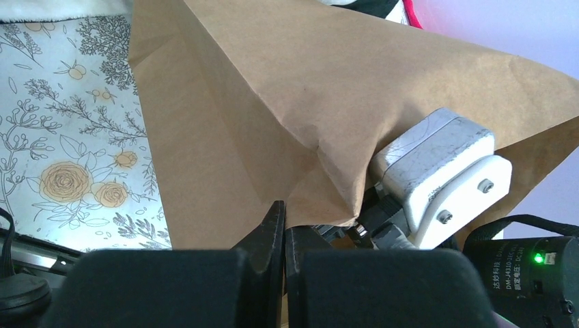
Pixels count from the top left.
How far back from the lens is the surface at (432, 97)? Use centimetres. 14.3
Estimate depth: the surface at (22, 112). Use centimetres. 25.5
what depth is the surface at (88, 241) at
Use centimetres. 29.1
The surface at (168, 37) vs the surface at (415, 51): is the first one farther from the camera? yes
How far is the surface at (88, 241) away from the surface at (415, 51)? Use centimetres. 33.1
